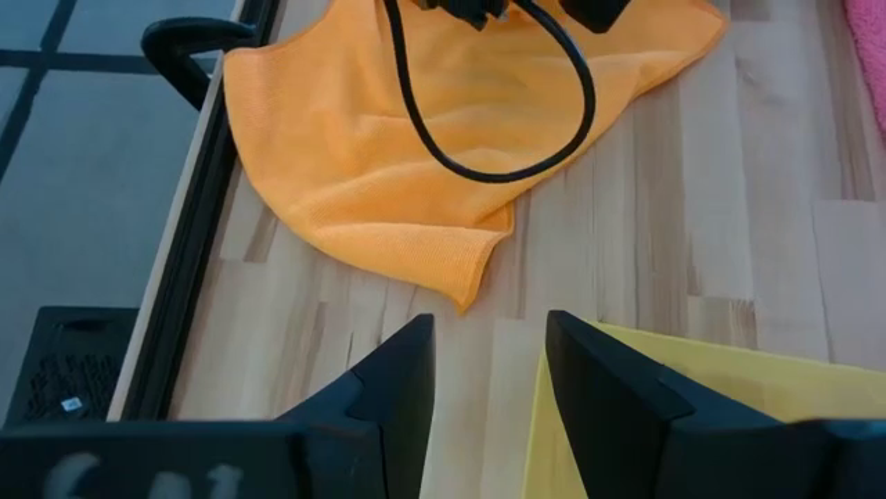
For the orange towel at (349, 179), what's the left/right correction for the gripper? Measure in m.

Just about 0.087 m left.

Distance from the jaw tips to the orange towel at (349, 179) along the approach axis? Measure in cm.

The orange towel at (349, 179): 25.1 cm.

